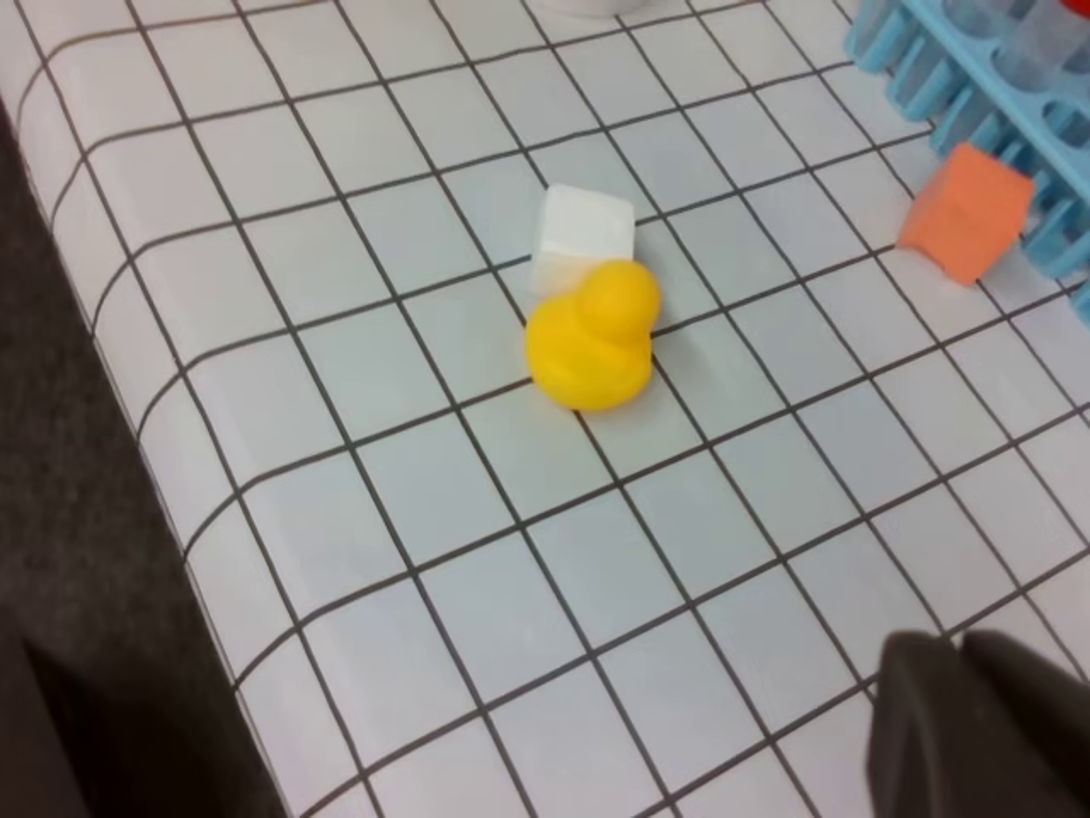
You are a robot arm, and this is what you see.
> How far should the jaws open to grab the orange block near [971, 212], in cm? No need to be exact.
Around 4 centimetres, I'd say.
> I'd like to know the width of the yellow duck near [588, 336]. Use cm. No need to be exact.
My estimate is 4 centimetres.
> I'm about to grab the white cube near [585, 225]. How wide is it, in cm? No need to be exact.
3 centimetres, roughly.
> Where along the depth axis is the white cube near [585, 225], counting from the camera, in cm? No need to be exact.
Roughly 37 centimetres from the viewpoint.
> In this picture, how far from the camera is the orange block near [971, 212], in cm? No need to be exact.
About 41 centimetres from the camera.
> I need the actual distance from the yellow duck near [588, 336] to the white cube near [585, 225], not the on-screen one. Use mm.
The distance is about 45 millimetres.
